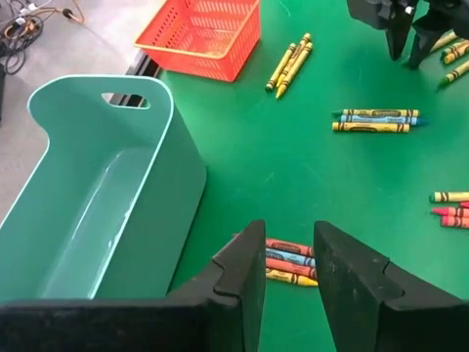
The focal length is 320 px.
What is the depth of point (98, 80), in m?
0.312
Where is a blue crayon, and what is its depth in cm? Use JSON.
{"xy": [299, 259], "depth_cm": 29.6}
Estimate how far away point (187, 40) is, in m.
0.486
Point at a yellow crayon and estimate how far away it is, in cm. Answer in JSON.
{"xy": [283, 277], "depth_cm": 29.2}
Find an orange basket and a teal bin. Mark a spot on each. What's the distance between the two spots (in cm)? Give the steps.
Orange basket: pixel (198, 37), depth ≈ 48.2 cm
Teal bin: pixel (88, 242), depth ≈ 36.7 cm
Gap across the image ≈ 31.0 cm
Depth gap = 48.2 - 36.7 = 11.5 cm
Total distance = √(gap across the image² + depth gap²) = √(31.0² + 11.5²) = 33.1 cm
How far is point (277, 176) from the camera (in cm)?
34.8
